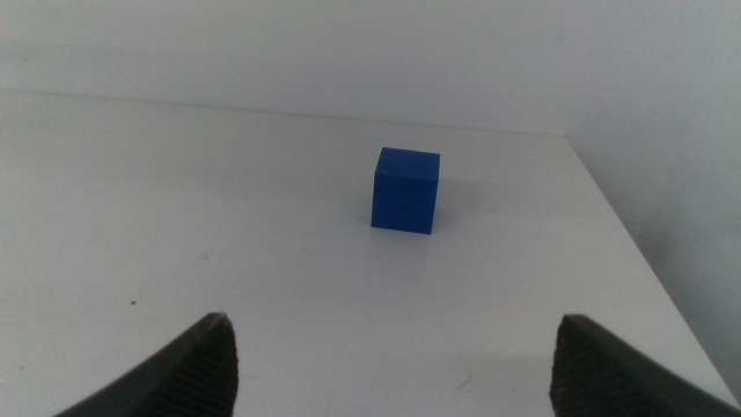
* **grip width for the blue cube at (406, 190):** 52 millimeters.
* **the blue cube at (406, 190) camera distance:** 421 millimeters.
